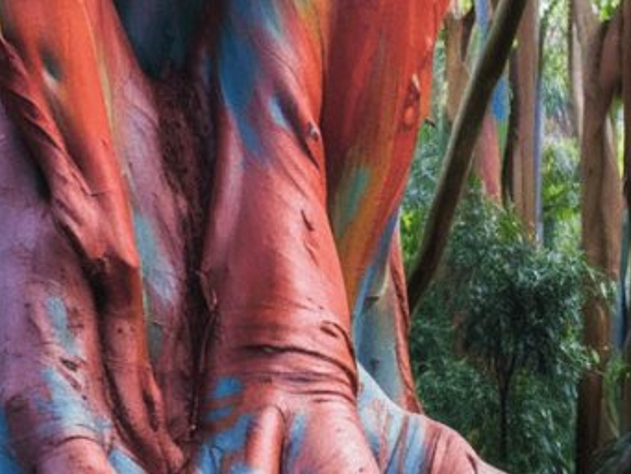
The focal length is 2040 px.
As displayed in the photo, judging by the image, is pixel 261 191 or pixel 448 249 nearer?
pixel 261 191

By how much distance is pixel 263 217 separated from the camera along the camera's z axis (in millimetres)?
5310

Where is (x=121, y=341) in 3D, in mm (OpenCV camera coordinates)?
(-488, 264, 5142)

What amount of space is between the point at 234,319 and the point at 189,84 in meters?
0.79

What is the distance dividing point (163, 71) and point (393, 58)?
2.10ft

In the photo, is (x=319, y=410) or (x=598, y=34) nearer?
(x=319, y=410)

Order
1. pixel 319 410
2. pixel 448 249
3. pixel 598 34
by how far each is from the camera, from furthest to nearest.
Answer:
1. pixel 598 34
2. pixel 448 249
3. pixel 319 410

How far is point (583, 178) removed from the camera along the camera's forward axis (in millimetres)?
17337

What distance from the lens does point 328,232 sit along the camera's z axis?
5480 mm

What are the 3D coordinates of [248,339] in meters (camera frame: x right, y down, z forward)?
(-0.17, 0.26, 5.24)

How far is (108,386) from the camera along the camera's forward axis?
16.8 feet

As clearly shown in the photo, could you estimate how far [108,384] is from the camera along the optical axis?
5127 mm

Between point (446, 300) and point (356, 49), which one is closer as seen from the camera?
point (356, 49)

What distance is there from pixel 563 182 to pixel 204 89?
816 inches

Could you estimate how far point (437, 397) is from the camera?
43.8 feet

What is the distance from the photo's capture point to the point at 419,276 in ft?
34.9

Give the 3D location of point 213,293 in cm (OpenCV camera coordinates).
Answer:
(-26, 15, 532)

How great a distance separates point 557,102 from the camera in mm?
29468

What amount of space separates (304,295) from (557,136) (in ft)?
85.4

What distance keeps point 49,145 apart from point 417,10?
4.13ft

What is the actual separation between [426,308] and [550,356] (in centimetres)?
114

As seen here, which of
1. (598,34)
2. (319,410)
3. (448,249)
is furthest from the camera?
(598,34)

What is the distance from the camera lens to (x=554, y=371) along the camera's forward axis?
13.5 m
